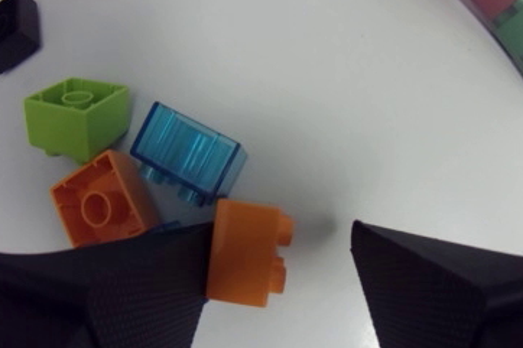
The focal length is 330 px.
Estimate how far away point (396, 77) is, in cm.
13.6
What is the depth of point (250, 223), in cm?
9.4
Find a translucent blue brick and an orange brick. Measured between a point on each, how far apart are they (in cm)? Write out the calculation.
Translucent blue brick: at (192, 158), depth ≈ 9.6 cm
Orange brick: at (253, 227), depth ≈ 9.3 cm
Difference across the image ≈ 2.7 cm
Depth difference = 9.6 − 9.3 = 0.3 cm
Distance = √(difference across the image² + depth difference²) = √(2.7² + 0.3²) = 2.7 cm
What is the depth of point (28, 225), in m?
0.116
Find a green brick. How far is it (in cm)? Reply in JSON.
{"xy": [77, 111], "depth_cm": 9.1}
